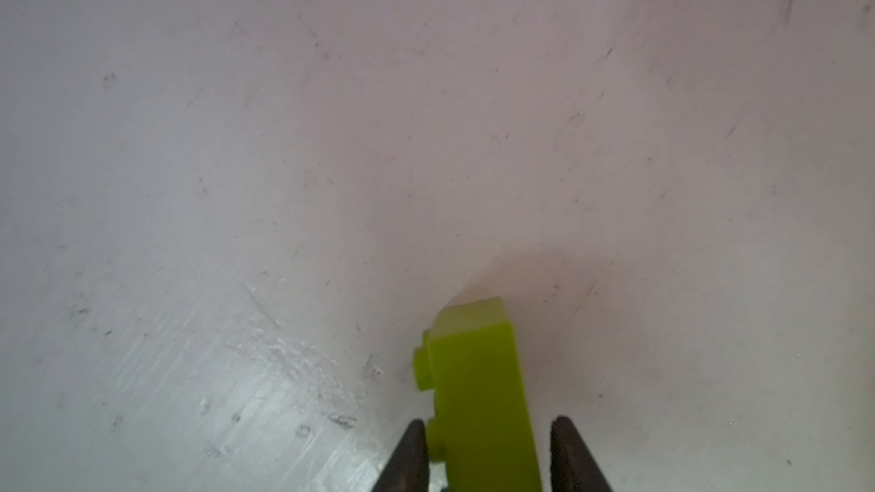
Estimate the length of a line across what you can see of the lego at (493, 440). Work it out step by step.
Real size ≈ 2.3 cm
Edge pixels: (428, 453), (531, 434)
Size in the image = √((531 - 428)² + (453 - 434)²) = 105 px
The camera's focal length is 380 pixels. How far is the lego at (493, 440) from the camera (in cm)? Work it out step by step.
Depth = focal length × real size / size in the image = 380 × 2.3 / 105 = 8.3 cm
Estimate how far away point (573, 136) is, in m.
0.115
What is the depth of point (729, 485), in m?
0.117
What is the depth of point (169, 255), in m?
0.107
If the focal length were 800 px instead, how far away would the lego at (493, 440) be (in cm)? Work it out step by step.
Depth = focal length × real size / size in the image = 800 × 2.3 / 105 = 17.5 cm
